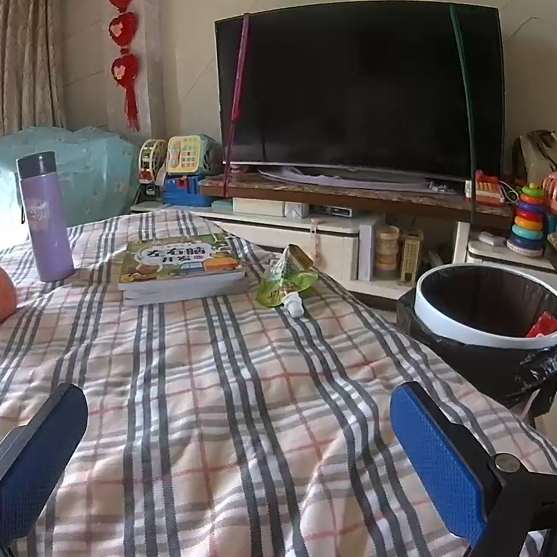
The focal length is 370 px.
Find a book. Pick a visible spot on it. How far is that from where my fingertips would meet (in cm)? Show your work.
Where the fingertips would meet: pixel (239, 376), depth ~ 13.1 cm
Book: pixel (198, 262), depth ~ 49.1 cm
Ahead = object depth - fingertip depth = 49.1 - 13.1 = 36.0 cm
Right of the fingertips ~ -5.5 cm
Down from the fingertips ~ -5.9 cm
Total distance = sqrt(ahead**2 + right**2 + down**2) = sqrt(36.0**2 + (-5.5)**2 + (-5.9)**2) = 36.9 cm
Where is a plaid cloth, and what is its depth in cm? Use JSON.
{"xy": [238, 495], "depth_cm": 19.6}
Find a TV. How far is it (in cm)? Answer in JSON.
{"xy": [345, 84], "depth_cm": 123.7}
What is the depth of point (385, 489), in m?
0.191
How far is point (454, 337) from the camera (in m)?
0.313
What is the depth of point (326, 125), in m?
1.356
